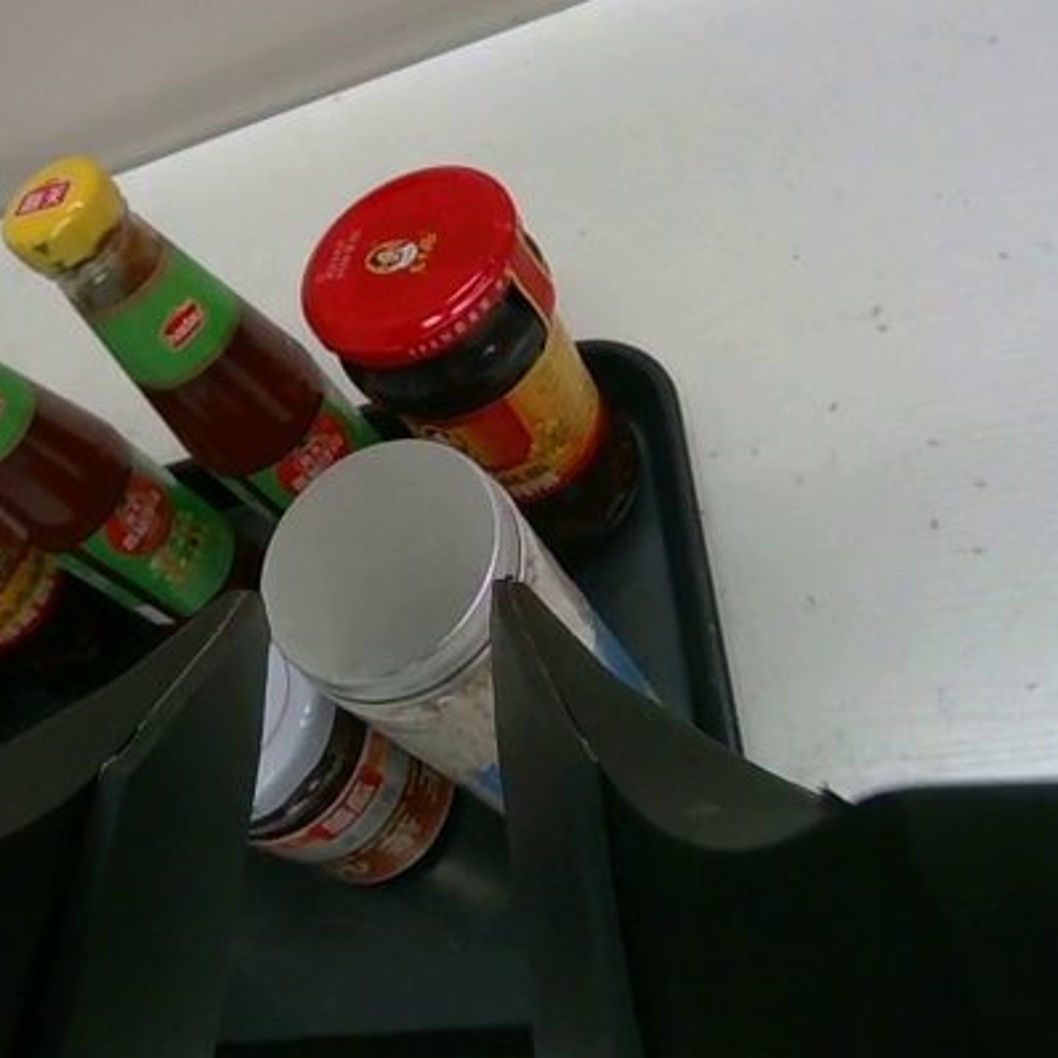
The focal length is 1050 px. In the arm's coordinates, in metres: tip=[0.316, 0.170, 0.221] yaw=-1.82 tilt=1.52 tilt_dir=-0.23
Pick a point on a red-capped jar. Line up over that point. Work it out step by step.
Red-capped jar: at (426, 291)
Spot straight below the gripper: (718, 918)
Gap right in the picture ≈ -0.019 m
Gap up in the picture ≈ 0.130 m
Picture right, in the arm's axes = (cos(yaw), sin(yaw)) = (cos(-1.82), sin(-1.82)) = (-0.247, -0.969)
Picture up, in the arm's axes = (-sin(yaw), cos(yaw)) = (0.969, -0.247)
Move = gap right × picture right + gap up × picture up = -0.019 × (-0.247, -0.969) + 0.130 × (0.969, -0.247) = (0.131, -0.014) m
New position = tip + move = (0.316, 0.170) + (0.131, -0.014) = (0.447, 0.156) m
Length of the move = √(0.131² + (-0.014)²) = 0.132 m
Already lined up (within 0.02 m)? 0.132 ≥ 0.02, so no
